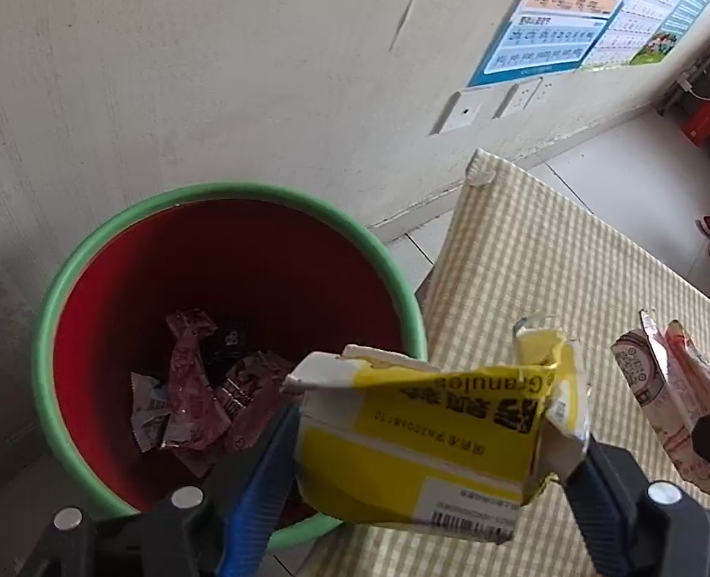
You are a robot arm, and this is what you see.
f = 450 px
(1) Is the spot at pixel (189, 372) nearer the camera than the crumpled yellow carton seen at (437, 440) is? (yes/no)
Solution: No
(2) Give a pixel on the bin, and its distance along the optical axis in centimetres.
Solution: (67, 273), 24 cm
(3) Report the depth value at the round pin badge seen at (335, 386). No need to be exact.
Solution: Can't see any round pin badge
